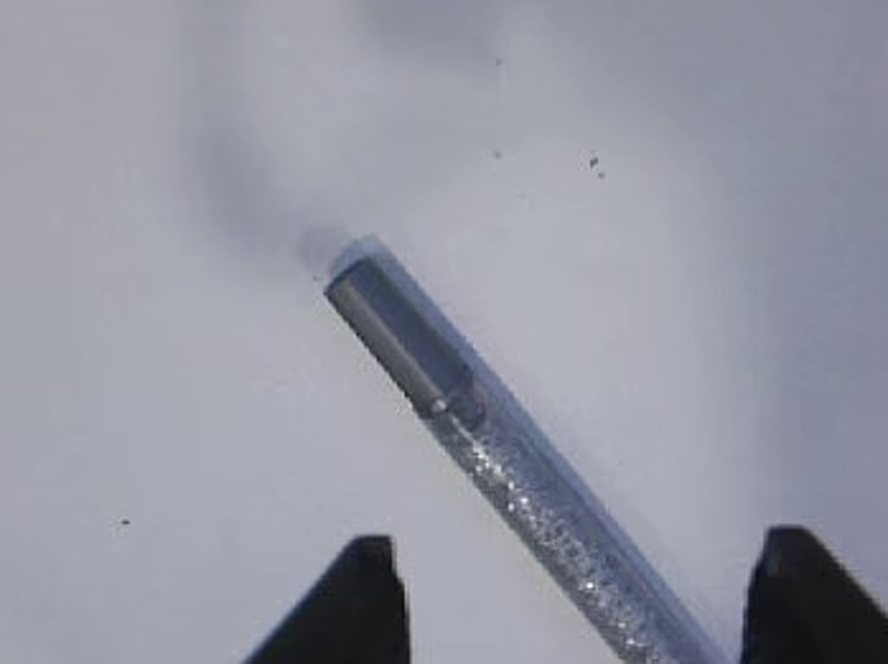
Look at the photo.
Question: How far forward until the jaws are level with the silver glitter glue stick at (530, 497) in inches? Reply in plain English.
Answer: To be level with the silver glitter glue stick at (530, 497), the gripper must still advance 4.5 inches.

Question: Is the gripper lined up with the silver glitter glue stick at (530, 497) to within 1 inch?
Answer: nope

